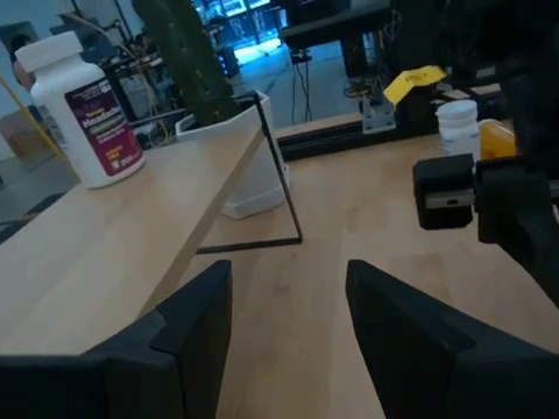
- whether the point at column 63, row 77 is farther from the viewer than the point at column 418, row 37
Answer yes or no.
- no
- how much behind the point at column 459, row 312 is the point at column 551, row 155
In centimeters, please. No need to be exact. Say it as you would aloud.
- fourteen centimetres
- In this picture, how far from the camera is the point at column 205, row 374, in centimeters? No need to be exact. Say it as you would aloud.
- seven centimetres
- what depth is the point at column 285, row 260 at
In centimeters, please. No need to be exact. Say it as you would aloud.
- forty-two centimetres
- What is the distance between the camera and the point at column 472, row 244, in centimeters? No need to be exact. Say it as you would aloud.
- thirty-six centimetres
